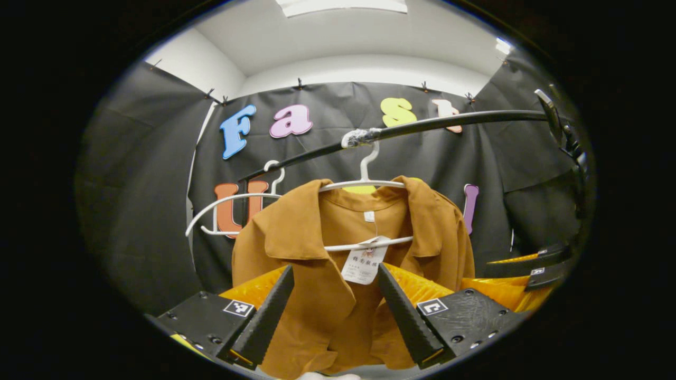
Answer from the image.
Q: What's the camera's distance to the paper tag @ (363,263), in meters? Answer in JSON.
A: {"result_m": 0.201}
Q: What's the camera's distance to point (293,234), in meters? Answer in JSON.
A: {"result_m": 0.172}
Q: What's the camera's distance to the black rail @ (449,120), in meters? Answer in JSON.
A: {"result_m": 0.151}
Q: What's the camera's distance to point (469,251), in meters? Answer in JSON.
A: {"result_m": 0.197}
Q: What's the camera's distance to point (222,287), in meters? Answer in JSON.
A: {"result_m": 0.563}
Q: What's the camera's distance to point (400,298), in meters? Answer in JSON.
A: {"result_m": 0.082}
